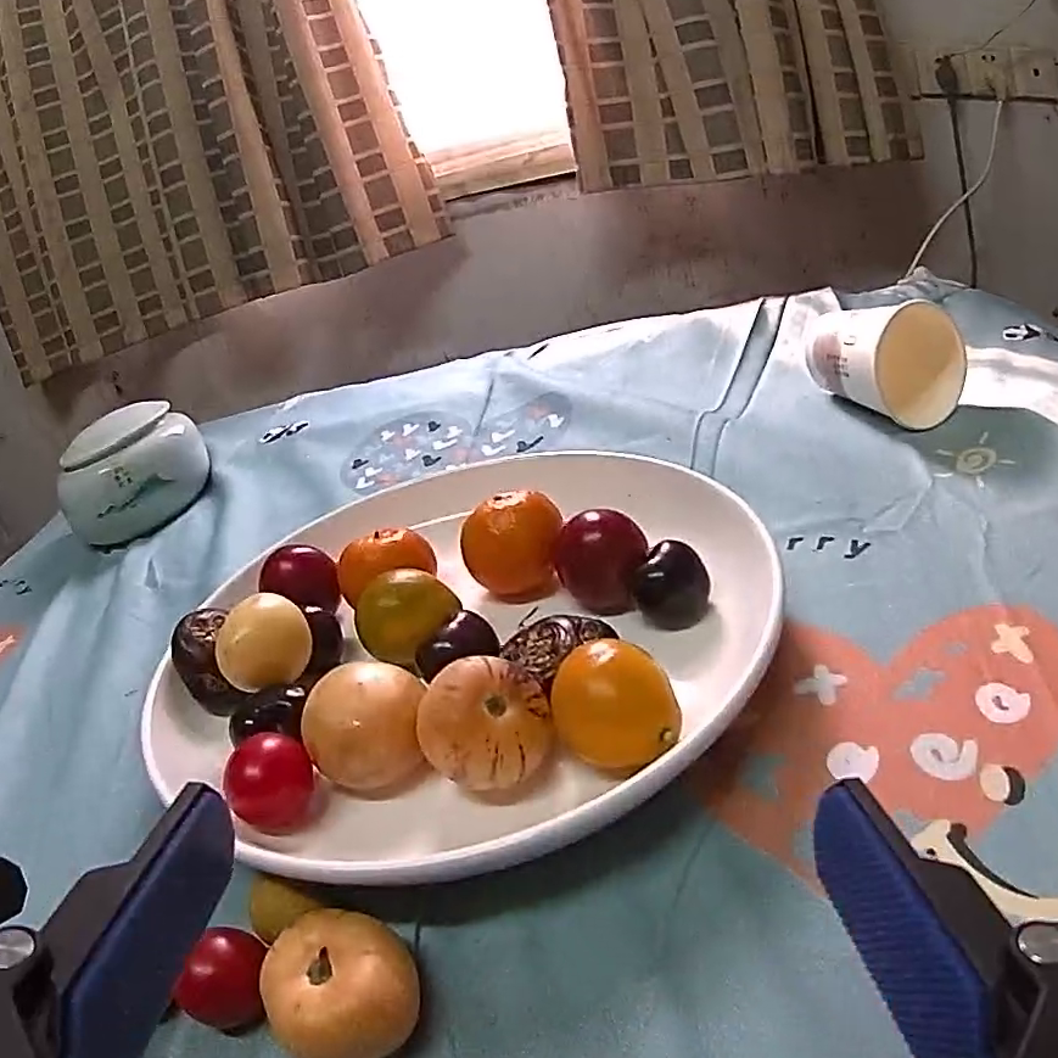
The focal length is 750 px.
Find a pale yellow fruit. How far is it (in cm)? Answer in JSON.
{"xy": [365, 726], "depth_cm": 23.3}
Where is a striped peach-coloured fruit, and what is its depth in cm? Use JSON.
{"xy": [485, 722], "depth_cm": 21.8}
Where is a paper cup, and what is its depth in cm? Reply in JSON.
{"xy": [889, 376], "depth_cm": 35.8}
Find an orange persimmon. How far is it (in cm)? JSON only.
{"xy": [615, 705], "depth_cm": 21.2}
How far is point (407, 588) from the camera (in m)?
0.288
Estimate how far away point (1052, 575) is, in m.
0.242
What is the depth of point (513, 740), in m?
0.218
